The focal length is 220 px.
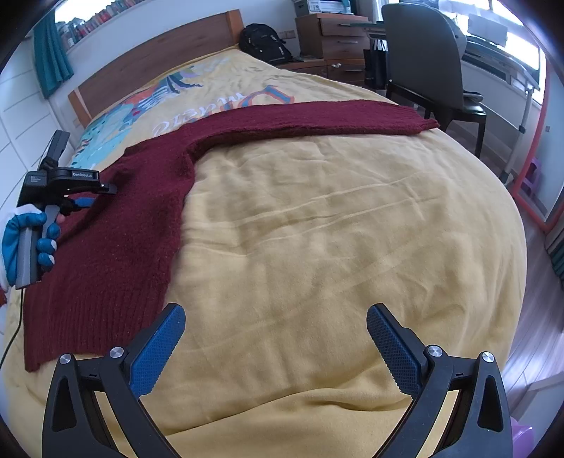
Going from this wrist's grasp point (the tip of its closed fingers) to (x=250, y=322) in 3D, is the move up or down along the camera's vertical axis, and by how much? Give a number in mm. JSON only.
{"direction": "down", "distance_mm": 28}

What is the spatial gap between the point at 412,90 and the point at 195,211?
103.5 cm

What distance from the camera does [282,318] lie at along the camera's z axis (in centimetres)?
15.9

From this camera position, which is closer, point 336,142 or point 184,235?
point 184,235

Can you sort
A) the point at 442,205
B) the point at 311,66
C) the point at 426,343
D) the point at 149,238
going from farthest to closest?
the point at 311,66
the point at 149,238
the point at 442,205
the point at 426,343

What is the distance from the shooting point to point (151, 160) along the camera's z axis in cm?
32.7

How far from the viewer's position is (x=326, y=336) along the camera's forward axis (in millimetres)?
145

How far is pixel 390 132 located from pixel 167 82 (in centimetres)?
139.3

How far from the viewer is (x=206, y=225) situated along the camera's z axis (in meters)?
0.221

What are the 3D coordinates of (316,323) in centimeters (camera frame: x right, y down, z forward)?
(2.9, 6.2, 15.2)

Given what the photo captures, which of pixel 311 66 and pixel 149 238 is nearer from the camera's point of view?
pixel 149 238

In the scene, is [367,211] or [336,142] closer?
[367,211]

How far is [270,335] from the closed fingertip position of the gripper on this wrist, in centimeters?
4.4

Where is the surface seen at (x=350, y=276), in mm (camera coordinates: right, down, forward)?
(58, 29, 165)

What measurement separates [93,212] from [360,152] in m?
0.424

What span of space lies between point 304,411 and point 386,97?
4.293 ft

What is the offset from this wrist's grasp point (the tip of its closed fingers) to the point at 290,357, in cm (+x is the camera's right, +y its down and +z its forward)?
(0.8, 4.9, 1.2)

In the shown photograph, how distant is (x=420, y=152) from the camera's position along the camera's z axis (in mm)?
236

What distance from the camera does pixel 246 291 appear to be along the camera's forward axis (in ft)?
0.577

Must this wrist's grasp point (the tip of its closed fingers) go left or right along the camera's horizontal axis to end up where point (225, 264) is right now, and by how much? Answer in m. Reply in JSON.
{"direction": "left", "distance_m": 0.049}

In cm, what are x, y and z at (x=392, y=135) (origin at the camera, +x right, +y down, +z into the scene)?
(17.3, -15.8, 26.7)

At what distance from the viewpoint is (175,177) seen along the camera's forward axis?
270 mm

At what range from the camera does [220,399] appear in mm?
128

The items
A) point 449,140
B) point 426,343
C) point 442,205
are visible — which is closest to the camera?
point 426,343

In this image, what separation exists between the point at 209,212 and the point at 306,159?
0.132 meters

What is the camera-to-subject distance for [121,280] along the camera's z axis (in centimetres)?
19.3

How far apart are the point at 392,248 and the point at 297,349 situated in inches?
4.45
